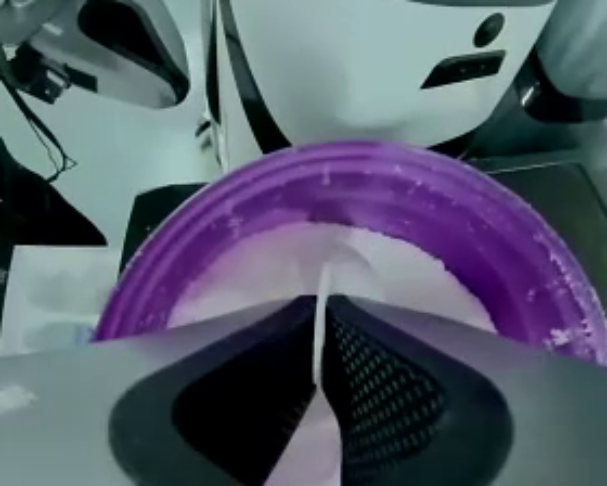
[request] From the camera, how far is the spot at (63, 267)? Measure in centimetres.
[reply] About 28.6 centimetres.
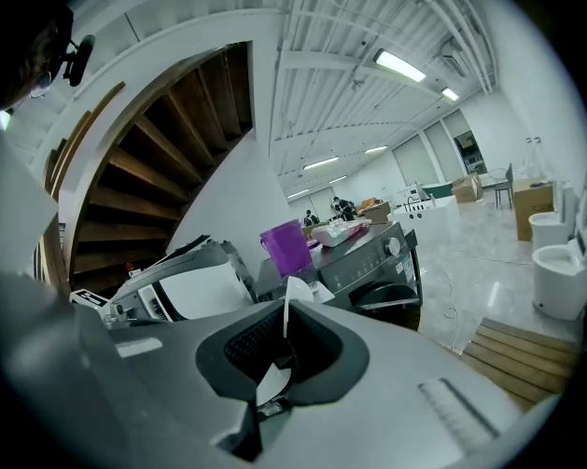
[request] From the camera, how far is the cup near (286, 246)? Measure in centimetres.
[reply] About 46.8 centimetres.
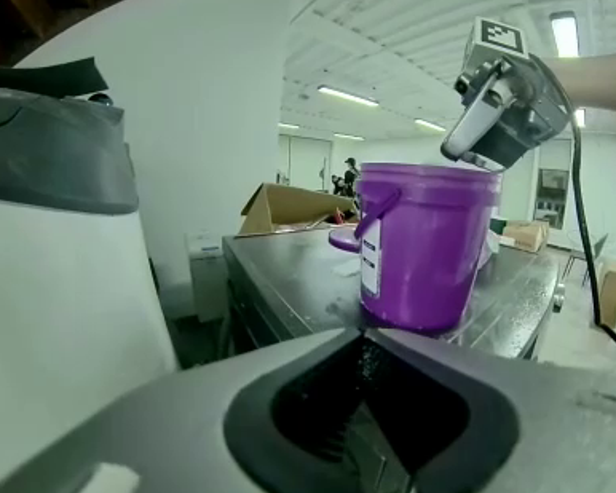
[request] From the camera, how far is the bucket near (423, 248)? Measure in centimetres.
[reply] About 20.2 centimetres.
